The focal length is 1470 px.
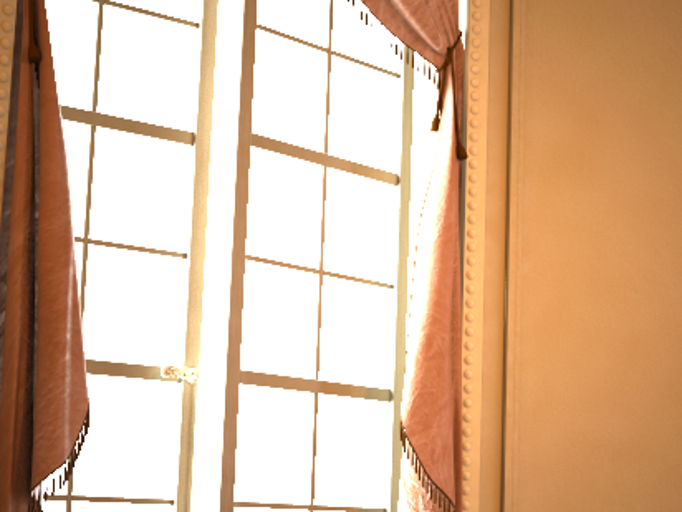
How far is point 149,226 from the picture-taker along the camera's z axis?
12.4ft

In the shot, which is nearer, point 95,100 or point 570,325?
point 95,100

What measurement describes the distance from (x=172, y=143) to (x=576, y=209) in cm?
116

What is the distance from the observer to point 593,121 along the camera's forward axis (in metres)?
4.21

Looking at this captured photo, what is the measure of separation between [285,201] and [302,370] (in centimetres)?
45

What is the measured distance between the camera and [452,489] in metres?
3.77

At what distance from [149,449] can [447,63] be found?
4.40 feet

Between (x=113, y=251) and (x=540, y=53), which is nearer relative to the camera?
(x=113, y=251)

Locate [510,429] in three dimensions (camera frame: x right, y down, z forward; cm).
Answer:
(46, 47, 395)

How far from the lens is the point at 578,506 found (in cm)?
399

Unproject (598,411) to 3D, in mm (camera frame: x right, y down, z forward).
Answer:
(720, 435, 4062)

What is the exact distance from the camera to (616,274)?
4.15 meters

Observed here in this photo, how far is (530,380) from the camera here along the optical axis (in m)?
4.01

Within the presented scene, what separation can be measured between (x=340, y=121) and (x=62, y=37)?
2.66 ft

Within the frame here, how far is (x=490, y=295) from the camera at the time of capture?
4.02 meters

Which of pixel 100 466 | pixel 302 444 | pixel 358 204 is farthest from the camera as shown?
pixel 358 204

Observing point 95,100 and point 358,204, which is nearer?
point 95,100

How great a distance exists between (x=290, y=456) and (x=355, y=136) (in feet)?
3.03

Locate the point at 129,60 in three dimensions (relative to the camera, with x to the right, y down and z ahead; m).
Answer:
(-0.54, -0.50, 3.81)

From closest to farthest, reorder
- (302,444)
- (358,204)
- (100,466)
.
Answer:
(100,466), (302,444), (358,204)

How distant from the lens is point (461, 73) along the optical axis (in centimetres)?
412

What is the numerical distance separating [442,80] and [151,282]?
1.00 meters

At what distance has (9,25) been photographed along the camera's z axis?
3.33 m
